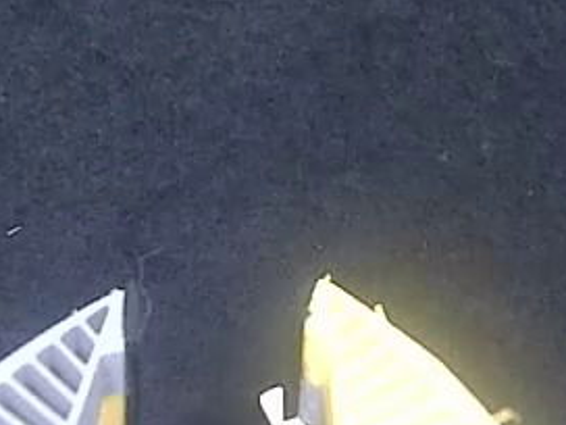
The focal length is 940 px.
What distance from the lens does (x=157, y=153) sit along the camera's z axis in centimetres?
19.4

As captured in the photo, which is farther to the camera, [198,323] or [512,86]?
[512,86]

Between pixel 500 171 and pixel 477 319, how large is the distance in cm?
3.5

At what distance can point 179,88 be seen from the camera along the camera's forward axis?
0.199m

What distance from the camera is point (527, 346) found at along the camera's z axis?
8.31 inches

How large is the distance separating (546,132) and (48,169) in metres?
0.117

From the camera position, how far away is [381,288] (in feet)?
0.667

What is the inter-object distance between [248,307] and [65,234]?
40 mm

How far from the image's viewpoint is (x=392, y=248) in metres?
0.206

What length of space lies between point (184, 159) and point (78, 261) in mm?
31

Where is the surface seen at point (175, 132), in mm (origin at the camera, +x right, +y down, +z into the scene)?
(-22, -17, 196)

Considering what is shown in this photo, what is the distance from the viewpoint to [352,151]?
0.686 feet

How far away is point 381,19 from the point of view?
220mm

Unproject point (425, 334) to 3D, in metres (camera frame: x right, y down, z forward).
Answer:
(0.030, 0.026, 0.204)

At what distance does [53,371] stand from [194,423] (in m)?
0.068

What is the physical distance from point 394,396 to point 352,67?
0.114 meters

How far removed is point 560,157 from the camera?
0.227 meters

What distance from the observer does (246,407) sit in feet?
0.614

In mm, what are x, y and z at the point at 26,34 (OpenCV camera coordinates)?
(-53, -36, 191)
